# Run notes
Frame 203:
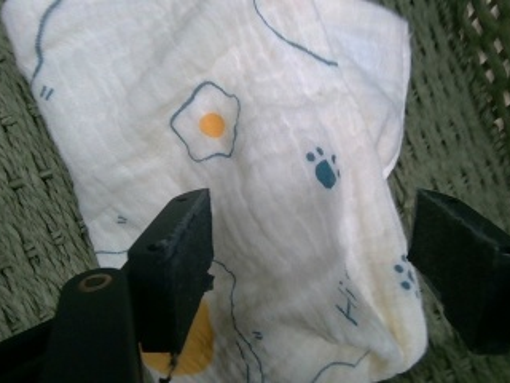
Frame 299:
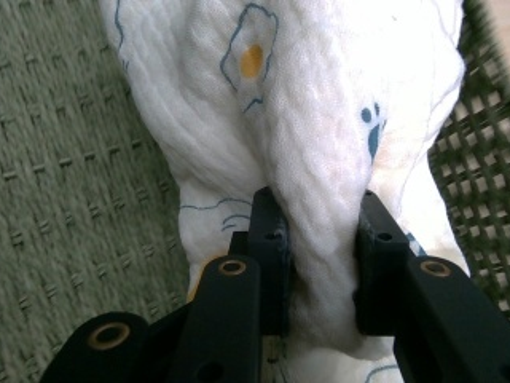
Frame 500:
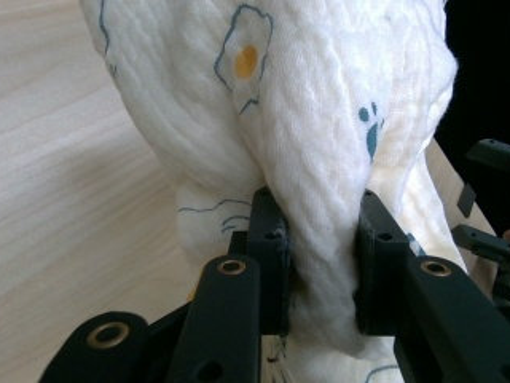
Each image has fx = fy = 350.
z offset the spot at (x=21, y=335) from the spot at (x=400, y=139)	5.8 cm
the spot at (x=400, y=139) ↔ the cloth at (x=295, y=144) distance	3.4 cm
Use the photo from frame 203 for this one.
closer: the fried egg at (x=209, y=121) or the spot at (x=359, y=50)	the fried egg at (x=209, y=121)
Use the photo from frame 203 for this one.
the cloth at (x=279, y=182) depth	12.2 cm
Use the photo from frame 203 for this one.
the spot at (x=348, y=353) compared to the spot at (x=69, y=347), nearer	the spot at (x=69, y=347)
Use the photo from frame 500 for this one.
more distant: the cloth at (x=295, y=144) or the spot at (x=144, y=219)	the spot at (x=144, y=219)
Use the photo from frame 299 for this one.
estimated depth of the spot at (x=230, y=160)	9.7 cm
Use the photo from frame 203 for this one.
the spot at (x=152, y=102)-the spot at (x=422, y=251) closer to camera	the spot at (x=422, y=251)
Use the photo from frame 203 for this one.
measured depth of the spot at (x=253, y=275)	11.3 cm
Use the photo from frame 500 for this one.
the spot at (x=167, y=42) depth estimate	9.3 cm
